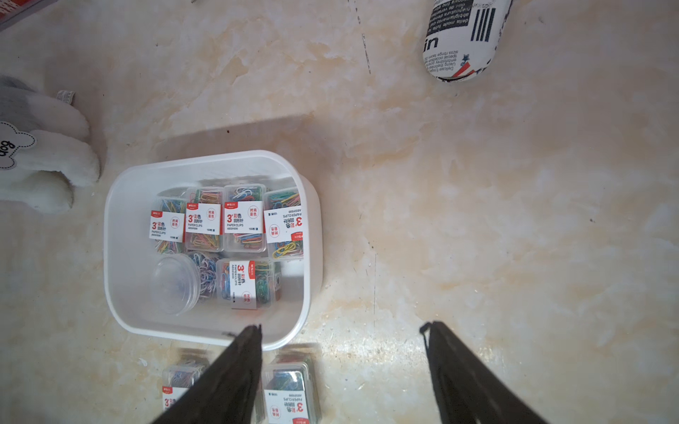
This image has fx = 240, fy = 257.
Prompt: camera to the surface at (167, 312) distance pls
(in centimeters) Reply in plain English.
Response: The surface at (167, 312) has a depth from the camera of 24.8 cm.

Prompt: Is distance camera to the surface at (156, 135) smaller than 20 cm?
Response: no

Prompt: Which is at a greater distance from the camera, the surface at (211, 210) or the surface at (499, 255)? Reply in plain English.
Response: Out of the surface at (211, 210) and the surface at (499, 255), the one further from the camera is the surface at (211, 210).

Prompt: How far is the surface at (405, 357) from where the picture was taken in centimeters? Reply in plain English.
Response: The camera is separated from the surface at (405, 357) by 23.9 cm.

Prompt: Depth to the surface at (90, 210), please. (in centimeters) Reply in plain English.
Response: Measured from the camera, the surface at (90, 210) is 37.1 cm away.

